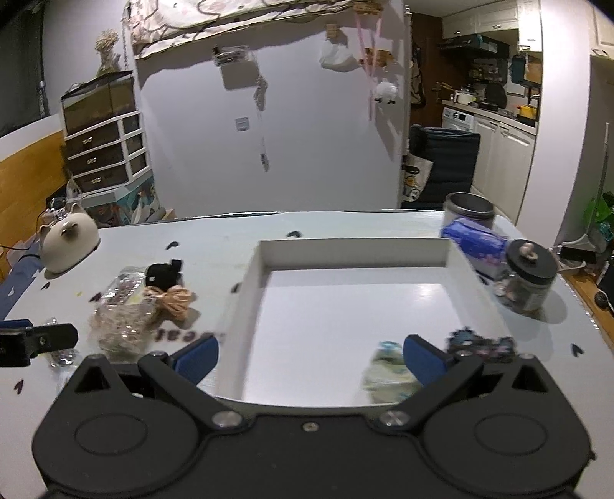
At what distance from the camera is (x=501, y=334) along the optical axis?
28.5 centimetres

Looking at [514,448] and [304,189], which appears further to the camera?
[304,189]

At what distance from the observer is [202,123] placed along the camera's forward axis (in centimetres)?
106.1

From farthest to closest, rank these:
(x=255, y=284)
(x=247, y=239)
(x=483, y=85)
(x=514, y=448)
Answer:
(x=483, y=85) → (x=247, y=239) → (x=255, y=284) → (x=514, y=448)

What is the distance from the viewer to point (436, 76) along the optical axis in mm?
2526

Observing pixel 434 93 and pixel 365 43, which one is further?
pixel 434 93

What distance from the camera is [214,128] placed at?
42.41 inches

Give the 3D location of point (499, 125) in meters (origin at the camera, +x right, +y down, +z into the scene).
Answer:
(1.482, -1.127, 1.717)

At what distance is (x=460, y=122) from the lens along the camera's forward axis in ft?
7.48

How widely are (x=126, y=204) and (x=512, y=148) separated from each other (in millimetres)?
2433

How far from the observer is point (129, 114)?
2.944 feet

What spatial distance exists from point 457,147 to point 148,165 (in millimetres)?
1467

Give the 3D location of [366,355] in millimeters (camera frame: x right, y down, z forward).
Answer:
(65, 107, 331)

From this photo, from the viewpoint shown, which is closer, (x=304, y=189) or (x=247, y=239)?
(x=247, y=239)

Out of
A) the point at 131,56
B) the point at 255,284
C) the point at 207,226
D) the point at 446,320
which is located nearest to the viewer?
the point at 446,320

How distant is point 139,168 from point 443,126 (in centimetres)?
295.8

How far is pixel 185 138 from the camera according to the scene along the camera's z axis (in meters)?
1.10

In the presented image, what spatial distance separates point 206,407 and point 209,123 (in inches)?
49.93

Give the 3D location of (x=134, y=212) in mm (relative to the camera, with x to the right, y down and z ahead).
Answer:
(-774, -238, 1048)

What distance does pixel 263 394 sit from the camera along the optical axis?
294mm

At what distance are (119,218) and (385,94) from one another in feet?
3.84

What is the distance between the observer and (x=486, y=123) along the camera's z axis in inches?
74.25

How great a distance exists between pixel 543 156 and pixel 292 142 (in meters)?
1.58
